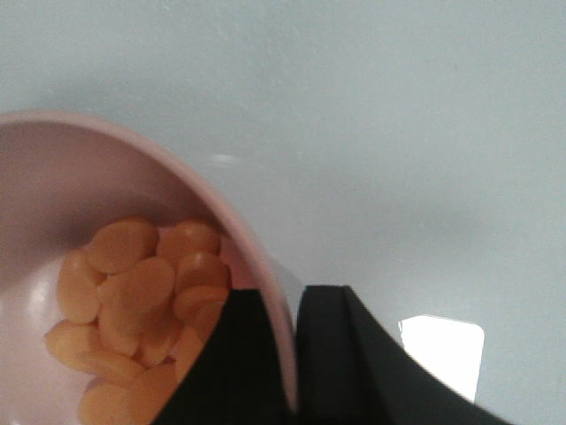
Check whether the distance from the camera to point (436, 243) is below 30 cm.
Yes

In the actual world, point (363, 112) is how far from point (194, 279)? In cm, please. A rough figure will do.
It comes to 9 cm.

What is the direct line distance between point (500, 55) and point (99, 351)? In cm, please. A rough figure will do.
Around 18 cm, point to point.

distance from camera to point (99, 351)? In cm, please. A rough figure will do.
Depth: 15 cm.

